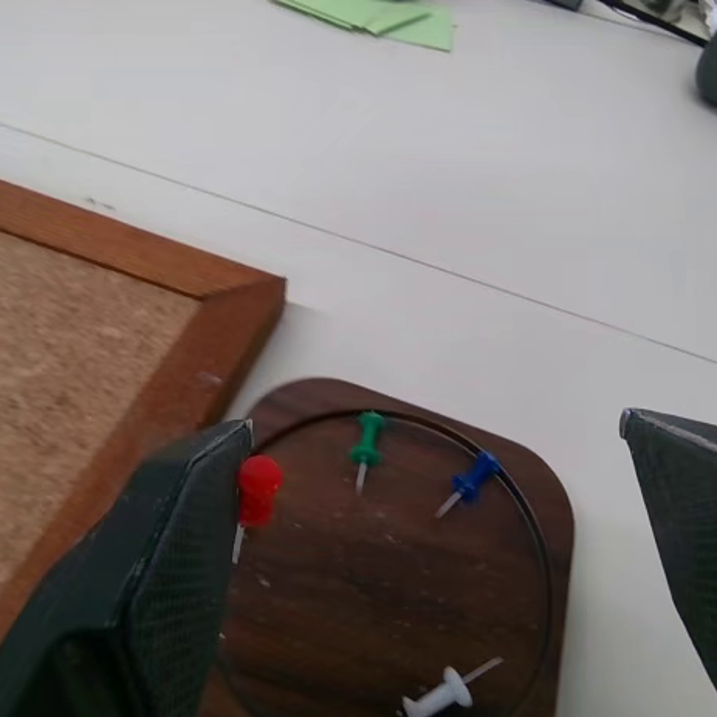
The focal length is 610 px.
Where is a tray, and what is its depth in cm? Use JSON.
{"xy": [404, 620], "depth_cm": 13.6}
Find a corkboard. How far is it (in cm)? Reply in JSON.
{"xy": [33, 341], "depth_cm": 15.8}
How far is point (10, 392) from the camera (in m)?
0.148
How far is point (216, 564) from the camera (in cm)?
8.2
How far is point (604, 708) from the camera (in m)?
0.139
